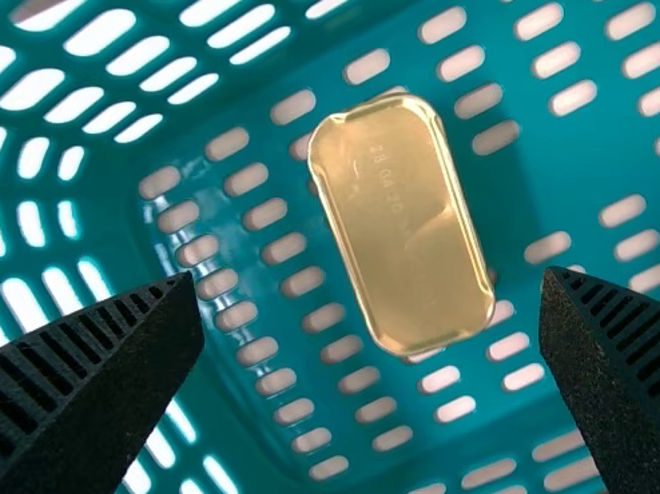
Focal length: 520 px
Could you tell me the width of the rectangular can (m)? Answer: 0.047 m.
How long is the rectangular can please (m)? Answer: 0.089 m.
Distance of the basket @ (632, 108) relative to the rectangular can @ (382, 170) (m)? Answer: 0.112 m.
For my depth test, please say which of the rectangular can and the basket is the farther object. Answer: The basket.
